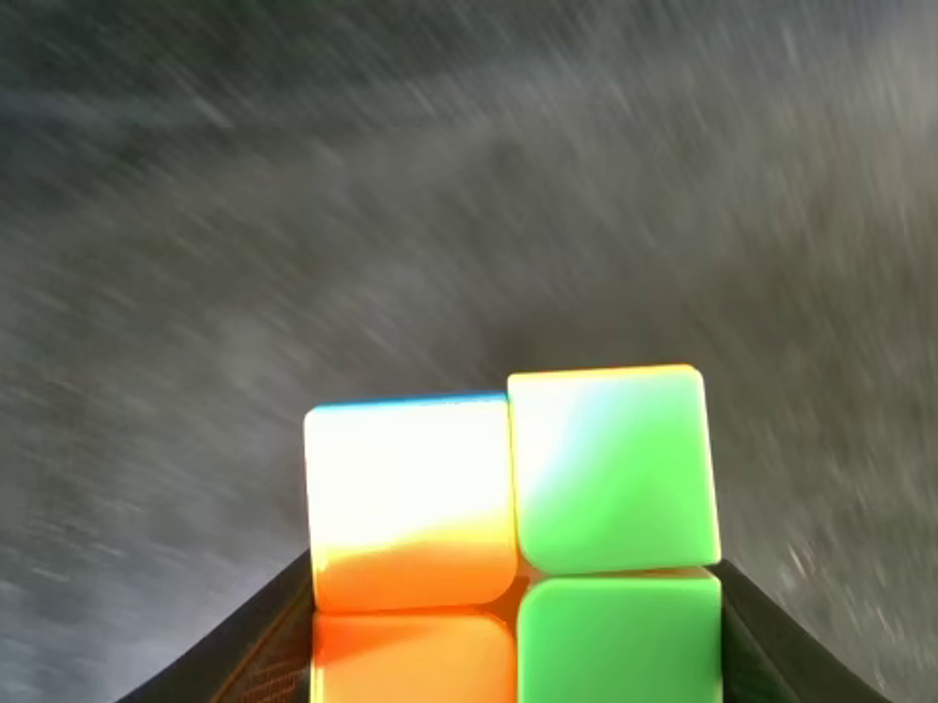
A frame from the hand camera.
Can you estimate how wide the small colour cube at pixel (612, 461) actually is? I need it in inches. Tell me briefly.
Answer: The physical width of the small colour cube at pixel (612, 461) comes out to 1.1 inches.
